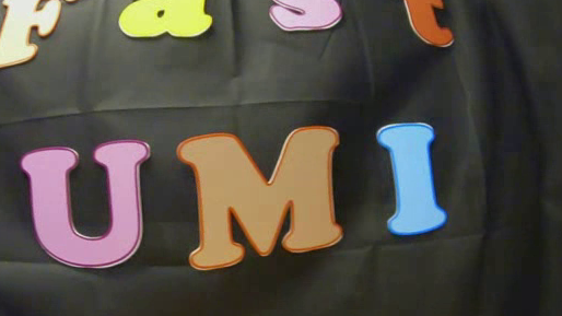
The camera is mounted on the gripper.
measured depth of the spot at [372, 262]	70.2 centimeters
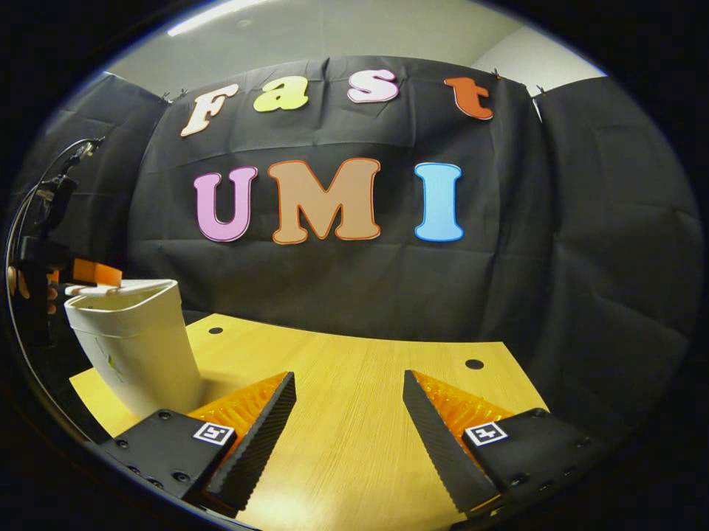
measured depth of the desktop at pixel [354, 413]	36.4 centimeters
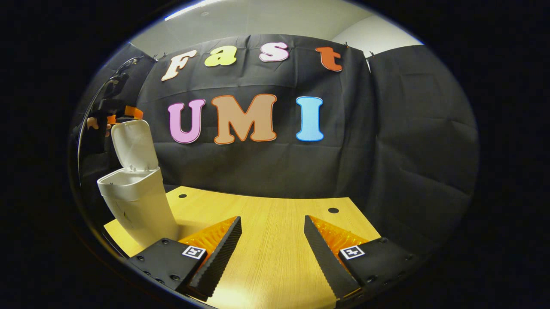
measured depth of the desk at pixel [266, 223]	50.0 centimeters
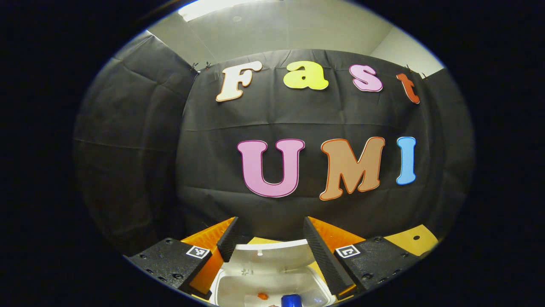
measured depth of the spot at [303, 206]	56.8 centimeters
